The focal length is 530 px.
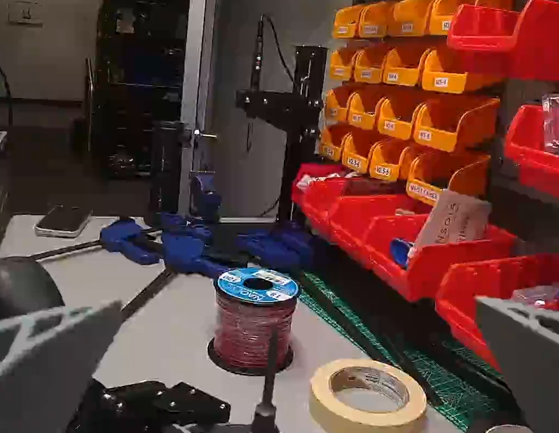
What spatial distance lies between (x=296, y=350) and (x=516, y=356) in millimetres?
563

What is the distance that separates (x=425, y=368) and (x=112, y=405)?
464mm

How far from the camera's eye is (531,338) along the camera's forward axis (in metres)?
0.089

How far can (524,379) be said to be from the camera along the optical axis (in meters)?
0.091

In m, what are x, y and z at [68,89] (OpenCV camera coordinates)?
(-1.992, -1.169, 4.837)

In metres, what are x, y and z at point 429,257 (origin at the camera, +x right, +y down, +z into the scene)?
(0.166, 0.048, 0.582)

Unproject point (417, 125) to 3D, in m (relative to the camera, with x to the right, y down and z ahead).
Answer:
(0.195, -0.126, 0.731)

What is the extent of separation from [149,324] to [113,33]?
4024 millimetres

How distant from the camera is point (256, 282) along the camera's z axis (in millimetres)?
610

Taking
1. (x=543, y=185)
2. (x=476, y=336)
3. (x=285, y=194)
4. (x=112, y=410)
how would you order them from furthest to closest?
(x=285, y=194)
(x=476, y=336)
(x=543, y=185)
(x=112, y=410)

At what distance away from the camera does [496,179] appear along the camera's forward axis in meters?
0.689

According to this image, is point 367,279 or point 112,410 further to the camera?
point 367,279

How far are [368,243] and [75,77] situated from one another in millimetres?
4812

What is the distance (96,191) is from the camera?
3.748 m

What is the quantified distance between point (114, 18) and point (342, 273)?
12.879 feet

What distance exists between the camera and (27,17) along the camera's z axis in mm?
4535

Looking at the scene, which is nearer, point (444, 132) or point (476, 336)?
point (476, 336)

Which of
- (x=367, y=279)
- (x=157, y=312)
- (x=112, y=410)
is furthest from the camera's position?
(x=367, y=279)

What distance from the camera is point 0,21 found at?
448.2cm

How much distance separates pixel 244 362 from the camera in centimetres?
58.3

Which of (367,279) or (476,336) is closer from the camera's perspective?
(476,336)

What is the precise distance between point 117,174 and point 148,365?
3997 millimetres

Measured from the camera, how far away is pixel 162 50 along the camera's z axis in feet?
13.845
